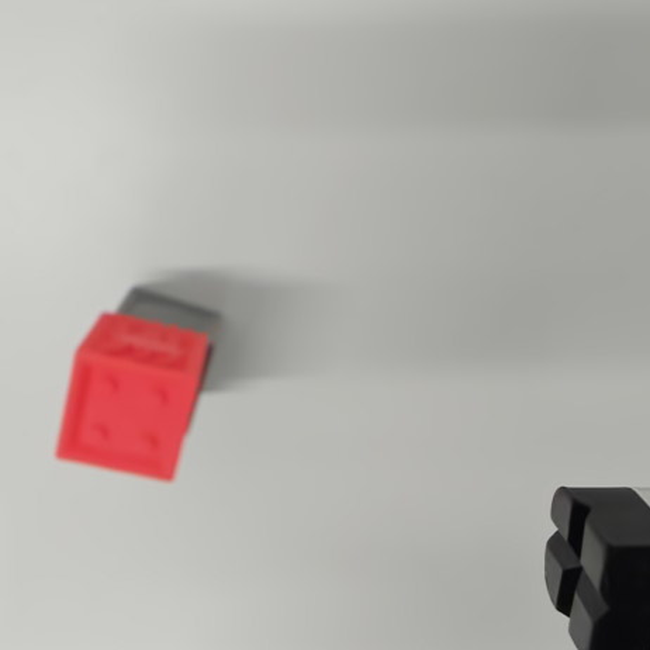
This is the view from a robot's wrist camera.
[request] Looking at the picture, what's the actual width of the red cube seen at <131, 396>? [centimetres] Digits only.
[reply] 5.5
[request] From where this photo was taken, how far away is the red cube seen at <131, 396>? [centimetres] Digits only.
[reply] 31.6
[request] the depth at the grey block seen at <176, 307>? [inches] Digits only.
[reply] 16.0
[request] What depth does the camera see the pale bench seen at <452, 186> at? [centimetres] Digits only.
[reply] 39.3
